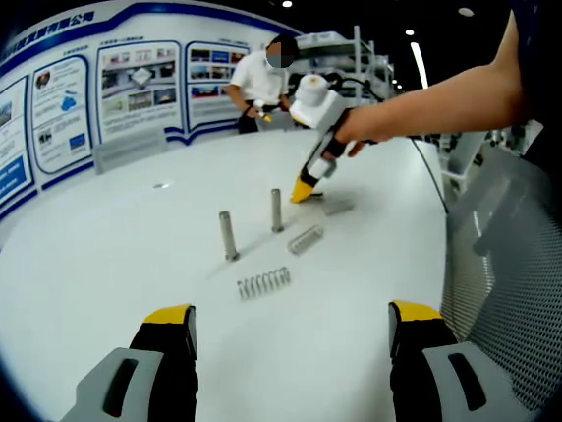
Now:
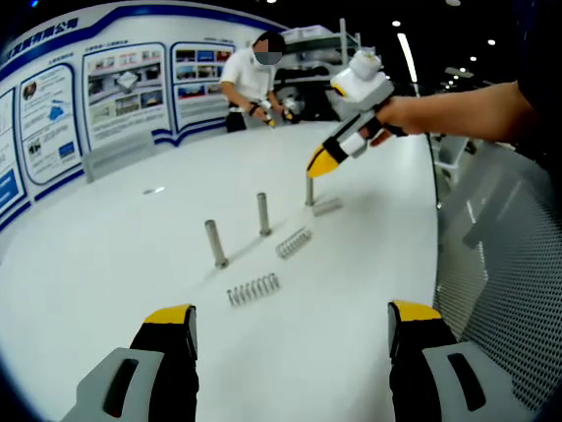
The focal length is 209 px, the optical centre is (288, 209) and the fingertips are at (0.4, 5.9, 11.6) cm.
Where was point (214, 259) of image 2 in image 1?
[225, 251]
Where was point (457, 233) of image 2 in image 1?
[464, 241]
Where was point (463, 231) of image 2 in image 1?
[471, 240]
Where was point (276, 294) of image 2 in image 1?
[285, 290]
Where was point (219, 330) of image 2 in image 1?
[227, 321]
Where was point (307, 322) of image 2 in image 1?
[316, 317]
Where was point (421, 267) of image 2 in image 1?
[428, 269]
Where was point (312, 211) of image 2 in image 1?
[324, 210]
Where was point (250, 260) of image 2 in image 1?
[261, 254]
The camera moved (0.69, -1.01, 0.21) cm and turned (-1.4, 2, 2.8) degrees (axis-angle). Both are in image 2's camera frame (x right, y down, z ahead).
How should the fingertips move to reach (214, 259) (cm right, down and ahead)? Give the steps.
Match in image 1: (225, 251)
Lens distortion: small
Corrected for the turn = (225, 251) rotated by (1.4, -2, -2.8) degrees = (219, 249)
Disparity in y = 249 − 259 = -10 px
Pixels from centre = 249 − 209 = 40 px
Depth = (focal length × move down − pixels from centre × move ahead) ÷ disparity = (209 × (-1.01) − 40 × 0.21) ÷ (-10) = (-211.09 − 8.4) ÷ (-10) = -219.49 ÷ (-10) = 21.9 cm
Right of the camera ≈ -8.3 cm
Down from the camera ≈ 5.6 cm
From the fingertips = (right, down, depth) − fingertips = (-8.3, 5.6, 21.9) − (0.4, 5.9, 11.6) = (-8.7, -0.3, 10.3) cm
Is that point where the fingertips would close? no
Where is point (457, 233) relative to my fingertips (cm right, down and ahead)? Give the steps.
Match in image 1: (464, 241)
Lens distortion: too large to triangulate
Depth by eye ≈ 22.7 cm
Right of the camera ≈ 24.4 cm
Down from the camera ≈ 3.5 cm
From the fingertips = (right, down, depth) − fingertips = (24.4, 3.5, 22.7) − (0.4, 5.9, 11.6) = (24.0, -2.4, 11.1) cm
Is that point where the fingertips would close? no
